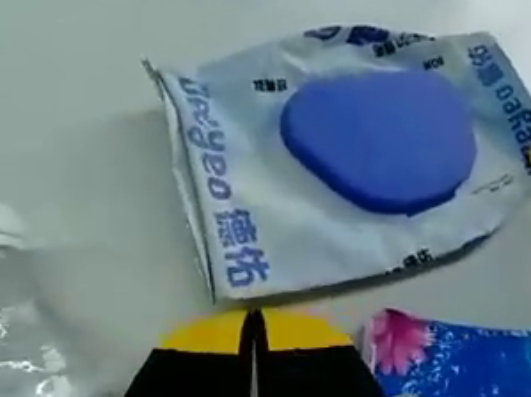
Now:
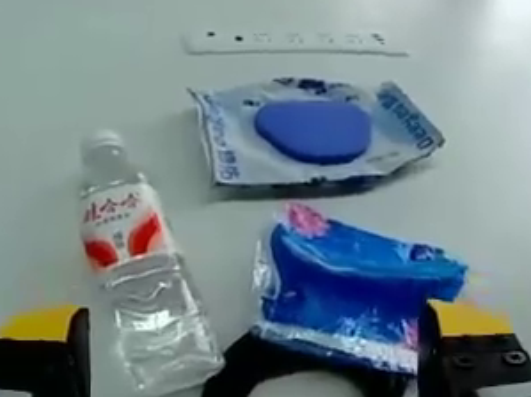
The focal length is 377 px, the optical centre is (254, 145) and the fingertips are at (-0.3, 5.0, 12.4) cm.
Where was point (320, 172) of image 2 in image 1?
[414, 240]
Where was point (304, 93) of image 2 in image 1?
[358, 55]
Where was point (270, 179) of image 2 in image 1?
[328, 273]
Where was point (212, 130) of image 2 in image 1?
[201, 163]
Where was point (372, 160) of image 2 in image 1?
[480, 191]
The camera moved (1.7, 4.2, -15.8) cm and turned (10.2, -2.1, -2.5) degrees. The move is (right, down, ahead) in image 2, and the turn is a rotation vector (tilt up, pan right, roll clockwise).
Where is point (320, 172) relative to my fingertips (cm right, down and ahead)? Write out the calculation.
In image 1: (414, 240)
Lens distortion: noticeable, but triangulation still works here
Without the rotation = (414, 240) rotated by (-10.2, 2.1, 2.5) degrees = (436, 326)
Shift in y = 326 - 172 = 154 px
Pixels from centre = 326 - 145 = 181 px
Depth = (focal length * move down - pixels from centre * move ahead) / shift = (377 * 4.2 - 181 * (-15.8)) / 154 = (1583.4 - (-2859.8)) / 154 = 4443.2 / 154 = 28.9 cm
Right of the camera = (x - centre x) * depth / focal length = (320 - 254) * 28.9 / 377 = 5.1 cm
Down from the camera = (y - centre y) * depth / focal length = (172 - 145) * 28.9 / 377 = 2.1 cm
From the fingertips = (right, down, depth) - fingertips = (5.1, 2.1, 28.9) - (-0.3, 5.0, 12.4) = (5.4, -2.9, 16.5) cm
Between the fingers? no
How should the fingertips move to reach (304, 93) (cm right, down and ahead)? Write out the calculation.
In image 1: (358, 55)
Lens distortion: small
Without the rotation = (358, 55) rotated by (-10.2, 2.1, 2.5) degrees = (373, 128)
Shift in x = 373 - 304 = 69 px
Pixels from centre = 373 - 254 = 119 px
Depth = (focal length * move right - pixels from centre * move ahead) / shift = (377 * 1.7 - 119 * (-15.8)) / 69 = (640.9 - (-1880.2)) / 69 = 2521.1 / 69 = 36.5 cm
Right of the camera = (x - centre x) * depth / focal length = (304 - 254) * 36.5 / 377 = 4.8 cm
Down from the camera = (y - centre y) * depth / focal length = (93 - 145) * 36.5 / 377 = -5.0 cm
From the fingertips = (right, down, depth) - fingertips = (4.8, -5.0, 36.5) - (-0.3, 5.0, 12.4) = (5.1, -10.0, 24.1) cm
Between the fingers? no
